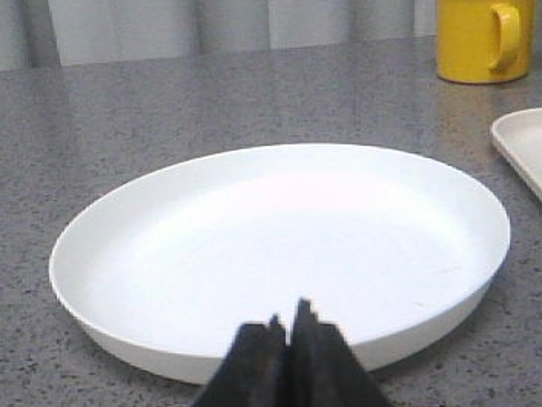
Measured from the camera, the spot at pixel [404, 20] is 28 in away.
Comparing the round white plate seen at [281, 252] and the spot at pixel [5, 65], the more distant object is the spot at pixel [5, 65].
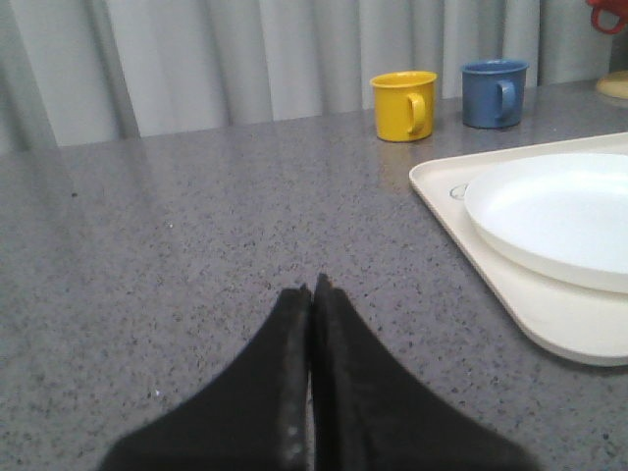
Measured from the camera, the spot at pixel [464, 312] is 11 in away.
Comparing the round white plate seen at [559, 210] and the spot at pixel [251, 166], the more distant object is the spot at pixel [251, 166].
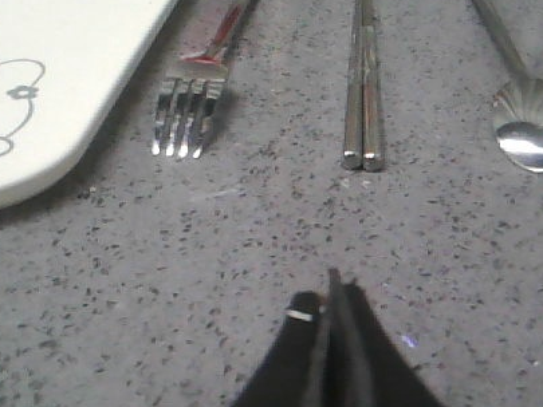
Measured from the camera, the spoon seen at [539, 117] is 10 in away.
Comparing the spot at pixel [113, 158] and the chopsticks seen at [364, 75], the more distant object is the chopsticks seen at [364, 75].
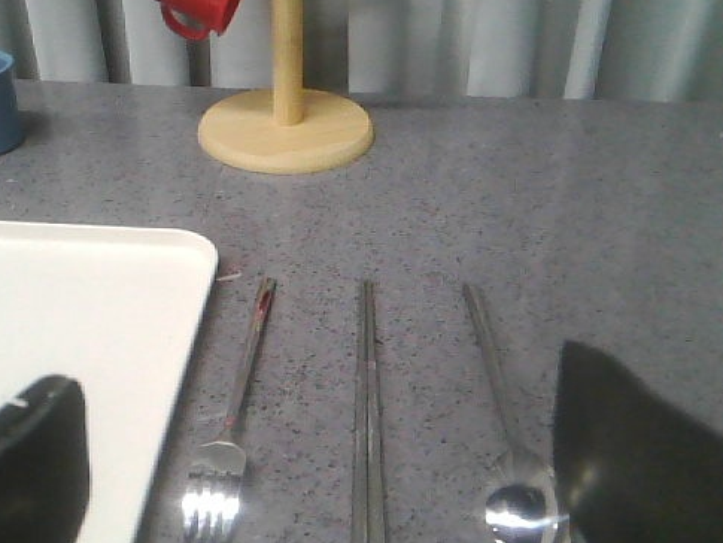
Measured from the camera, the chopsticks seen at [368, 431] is 14 in away.
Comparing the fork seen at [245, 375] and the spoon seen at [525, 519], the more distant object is the fork.
